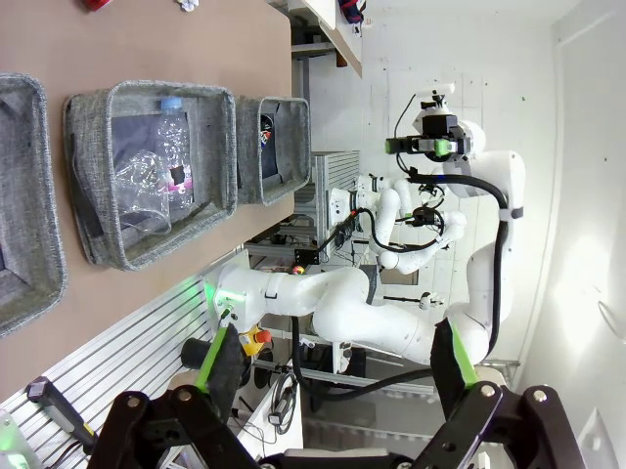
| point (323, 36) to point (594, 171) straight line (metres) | 2.75 |
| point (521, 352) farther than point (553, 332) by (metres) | 0.75 |
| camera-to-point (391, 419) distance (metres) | 3.00 |
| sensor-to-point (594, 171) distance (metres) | 2.15 |
